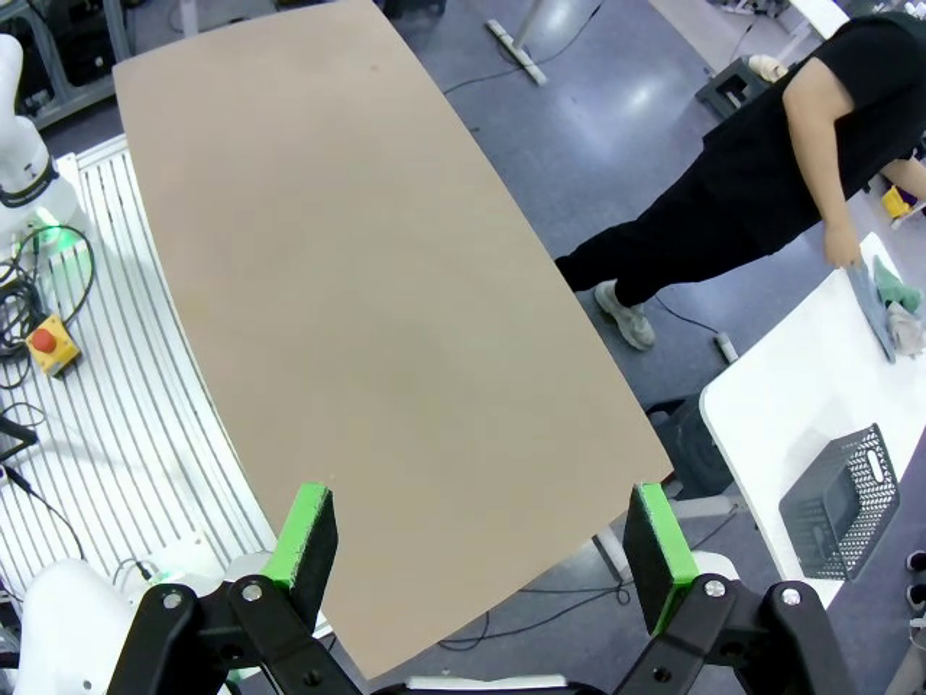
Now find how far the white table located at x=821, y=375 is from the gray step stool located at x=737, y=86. The direct distance between the gray step stool located at x=737, y=86 and the white table located at x=821, y=375 works out to 2567 mm.
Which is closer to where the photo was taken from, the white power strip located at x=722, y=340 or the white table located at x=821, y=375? For the white power strip located at x=722, y=340 versus the white table located at x=821, y=375, closer to the camera is the white table.
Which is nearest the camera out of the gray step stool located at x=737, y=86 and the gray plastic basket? In the depth comparison of the gray step stool located at x=737, y=86 and the gray plastic basket, the closer one is the gray plastic basket.
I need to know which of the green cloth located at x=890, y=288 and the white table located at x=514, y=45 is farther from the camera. Of the green cloth located at x=890, y=288 and the white table located at x=514, y=45, the one farther from the camera is the white table.
